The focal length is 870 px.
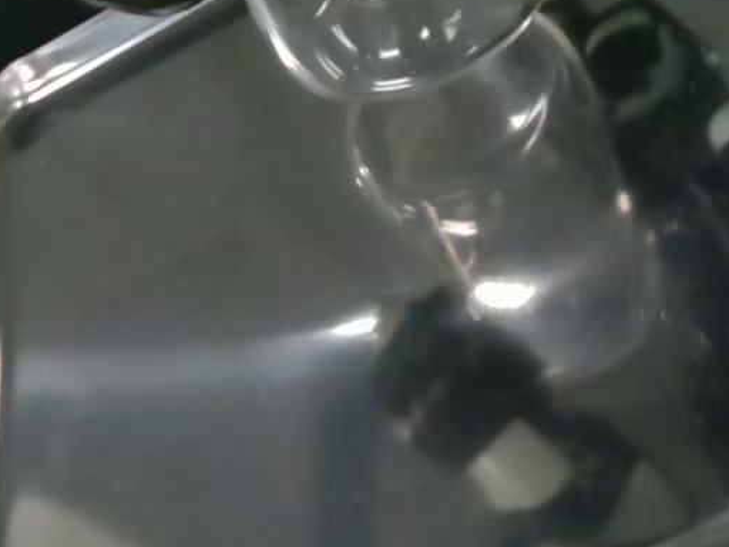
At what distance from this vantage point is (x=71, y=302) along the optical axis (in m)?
0.179

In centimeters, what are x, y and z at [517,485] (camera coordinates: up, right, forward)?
(-2.9, 2.1, 12.0)

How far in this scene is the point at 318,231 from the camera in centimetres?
16.2

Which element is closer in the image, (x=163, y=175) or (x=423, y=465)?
(x=423, y=465)

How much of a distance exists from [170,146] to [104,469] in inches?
2.99

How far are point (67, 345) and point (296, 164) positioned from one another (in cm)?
5.8

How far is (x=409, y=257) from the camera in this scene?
0.491ft

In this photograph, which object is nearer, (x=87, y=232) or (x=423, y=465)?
(x=423, y=465)

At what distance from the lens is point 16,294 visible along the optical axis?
0.187m

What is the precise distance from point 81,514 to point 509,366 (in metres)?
0.077

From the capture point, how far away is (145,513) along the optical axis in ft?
0.468

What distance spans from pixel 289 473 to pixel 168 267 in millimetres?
57

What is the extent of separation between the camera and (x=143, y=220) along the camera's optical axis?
0.184 metres

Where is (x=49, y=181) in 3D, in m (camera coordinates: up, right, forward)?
(0.021, -0.073, 0.205)

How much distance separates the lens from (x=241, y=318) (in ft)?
0.518

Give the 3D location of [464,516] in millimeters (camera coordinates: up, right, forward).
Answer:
(-34, 14, 121)

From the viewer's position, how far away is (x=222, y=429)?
0.478ft

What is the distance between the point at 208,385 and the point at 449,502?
51 millimetres

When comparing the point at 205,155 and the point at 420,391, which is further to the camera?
the point at 205,155

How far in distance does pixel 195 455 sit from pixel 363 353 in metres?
0.033

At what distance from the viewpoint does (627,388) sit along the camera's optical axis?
12.2 cm
